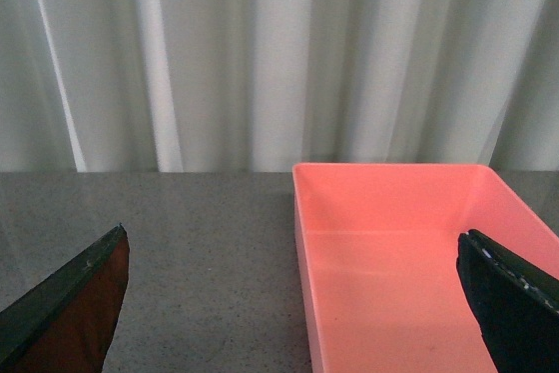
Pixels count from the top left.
Prompt: Is the pink bin at [393, 267] on the left or right of the gripper as seen in the photo? Use a full sentence.
Response: Relative to the gripper, the pink bin at [393, 267] is on the right.

Prompt: What is the forward (approach-axis) distance from the jaw tips to the pink bin at [393, 267]? Use a full sentence.
Response: The forward distance from the fingertips along the approach axis to the pink bin at [393, 267] is 0.272 metres.

Prompt: how much up/down does the arm need to go, in the gripper's frame, to face the pink bin at [393, 267] straight on
Use a full sentence.
Response: Measured in the wrist cam image, the pink bin at [393, 267]'s vertical distance from the end effector's aim line is 0.295 metres down.

